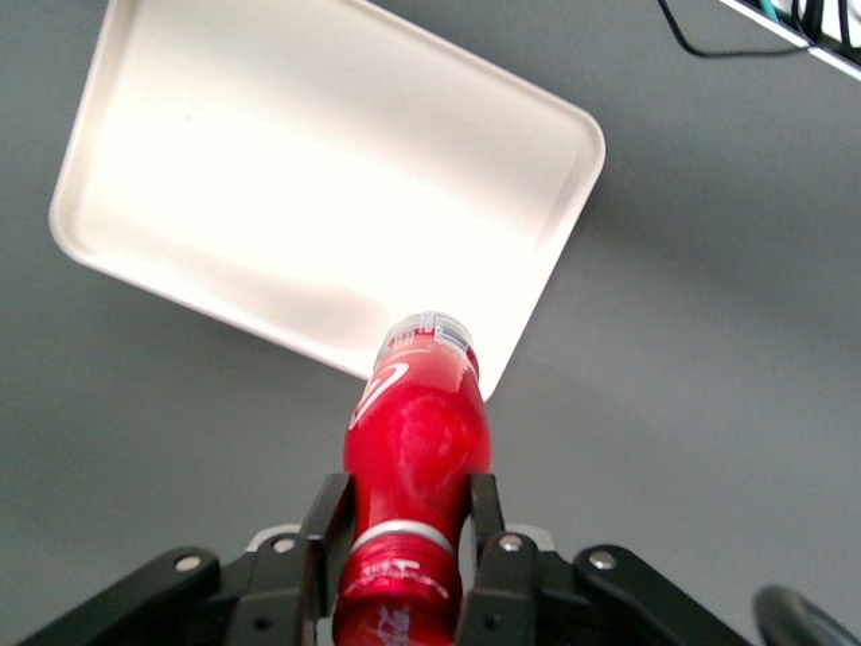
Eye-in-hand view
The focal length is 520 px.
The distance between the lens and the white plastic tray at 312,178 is forty centimetres.
